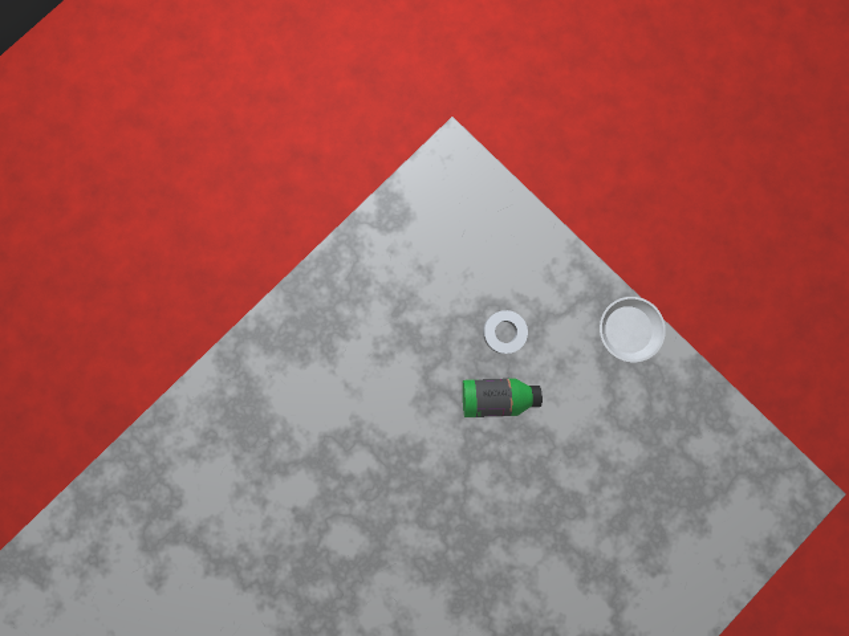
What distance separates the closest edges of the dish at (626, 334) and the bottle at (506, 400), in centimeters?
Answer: approximately 11.1 cm
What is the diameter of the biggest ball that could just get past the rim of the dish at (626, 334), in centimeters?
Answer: approximately 8.7 cm
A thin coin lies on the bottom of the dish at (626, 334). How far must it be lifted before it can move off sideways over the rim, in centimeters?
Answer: approximately 1.3 cm
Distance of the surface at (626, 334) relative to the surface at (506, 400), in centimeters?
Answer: approximately 21.1 cm
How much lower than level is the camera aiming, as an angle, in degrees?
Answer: approximately 85°
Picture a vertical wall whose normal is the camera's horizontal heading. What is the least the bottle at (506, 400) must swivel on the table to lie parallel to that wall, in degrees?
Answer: approximately 2°
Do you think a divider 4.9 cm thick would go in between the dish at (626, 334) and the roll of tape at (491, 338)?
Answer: yes
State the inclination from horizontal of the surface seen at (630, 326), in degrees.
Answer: approximately 0°
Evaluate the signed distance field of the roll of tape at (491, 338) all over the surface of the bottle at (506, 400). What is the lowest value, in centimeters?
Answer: approximately 3.5 cm
